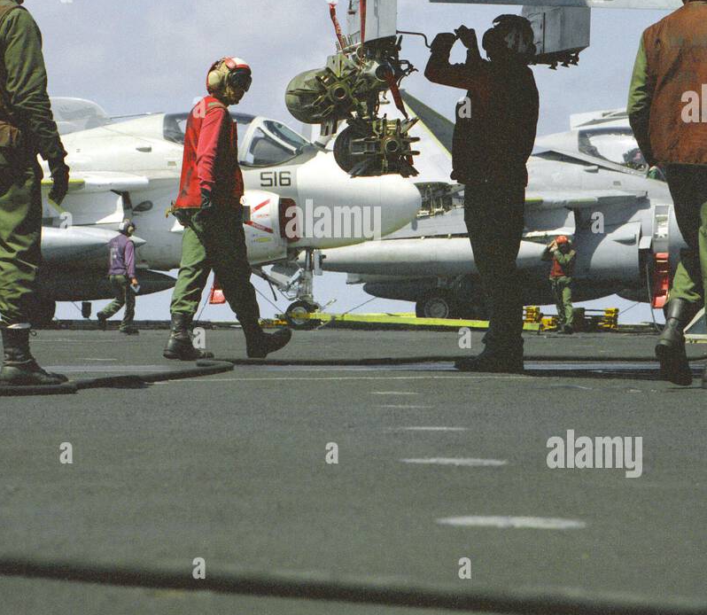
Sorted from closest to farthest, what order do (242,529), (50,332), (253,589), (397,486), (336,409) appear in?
(253,589) → (242,529) → (397,486) → (336,409) → (50,332)

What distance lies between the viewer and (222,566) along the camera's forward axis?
215cm

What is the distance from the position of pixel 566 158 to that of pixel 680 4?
53.2 ft

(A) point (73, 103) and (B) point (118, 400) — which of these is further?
(A) point (73, 103)

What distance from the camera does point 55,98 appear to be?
2507 cm

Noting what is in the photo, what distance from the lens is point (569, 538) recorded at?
2510mm

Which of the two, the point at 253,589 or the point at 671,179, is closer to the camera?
the point at 253,589

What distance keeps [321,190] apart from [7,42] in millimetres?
15555

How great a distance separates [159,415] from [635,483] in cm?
203

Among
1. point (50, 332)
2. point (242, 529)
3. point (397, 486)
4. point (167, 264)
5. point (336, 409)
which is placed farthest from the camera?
point (167, 264)

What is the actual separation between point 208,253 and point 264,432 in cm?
400

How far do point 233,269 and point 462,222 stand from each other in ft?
54.3

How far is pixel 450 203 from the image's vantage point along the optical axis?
25.6 m

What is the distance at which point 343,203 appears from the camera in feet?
69.5

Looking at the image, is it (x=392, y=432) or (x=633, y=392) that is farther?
(x=633, y=392)

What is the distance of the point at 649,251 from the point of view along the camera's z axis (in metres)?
22.9

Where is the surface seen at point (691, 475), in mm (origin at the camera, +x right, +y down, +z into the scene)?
(826, 410, 3431)

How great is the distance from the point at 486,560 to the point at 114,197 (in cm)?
2032

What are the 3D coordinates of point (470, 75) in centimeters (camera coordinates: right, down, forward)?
(65, -129, 775)

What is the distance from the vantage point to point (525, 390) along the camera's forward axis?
618 centimetres

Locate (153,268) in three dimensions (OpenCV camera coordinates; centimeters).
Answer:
(-332, -64, 2310)

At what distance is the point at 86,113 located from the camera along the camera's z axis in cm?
2450

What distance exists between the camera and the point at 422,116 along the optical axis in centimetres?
2529
